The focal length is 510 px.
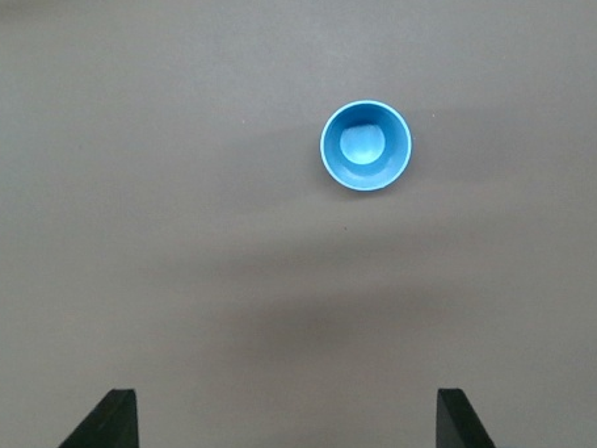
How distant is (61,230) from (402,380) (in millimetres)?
428

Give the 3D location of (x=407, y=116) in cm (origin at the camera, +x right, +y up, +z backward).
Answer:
(11.7, 11.6, -53.8)

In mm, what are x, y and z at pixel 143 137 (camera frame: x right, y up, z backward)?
(-169, 95, -560)

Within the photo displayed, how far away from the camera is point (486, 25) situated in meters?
0.514

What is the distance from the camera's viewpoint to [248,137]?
55.3cm

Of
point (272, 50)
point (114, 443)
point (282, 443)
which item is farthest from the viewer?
point (282, 443)

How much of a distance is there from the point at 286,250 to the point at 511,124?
0.280 m

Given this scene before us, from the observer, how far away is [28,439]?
0.641 meters

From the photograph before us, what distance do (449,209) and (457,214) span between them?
0.035 ft

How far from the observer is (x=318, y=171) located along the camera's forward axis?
55.6cm

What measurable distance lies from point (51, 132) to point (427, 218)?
424 mm

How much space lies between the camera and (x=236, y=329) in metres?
0.596

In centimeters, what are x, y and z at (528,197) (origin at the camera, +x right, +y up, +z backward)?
(25.3, 2.9, -54.6)

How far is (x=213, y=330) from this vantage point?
599 millimetres

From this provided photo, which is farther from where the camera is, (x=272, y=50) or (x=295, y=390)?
(x=295, y=390)

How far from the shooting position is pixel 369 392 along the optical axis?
60.1 centimetres

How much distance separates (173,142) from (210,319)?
8.11 inches

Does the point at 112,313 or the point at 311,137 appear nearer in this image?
the point at 311,137

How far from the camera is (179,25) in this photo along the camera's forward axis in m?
0.534

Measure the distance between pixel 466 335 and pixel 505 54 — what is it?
314 millimetres

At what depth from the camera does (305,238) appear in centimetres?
57.1

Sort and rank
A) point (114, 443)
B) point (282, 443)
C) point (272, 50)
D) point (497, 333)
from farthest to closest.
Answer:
point (282, 443), point (497, 333), point (272, 50), point (114, 443)
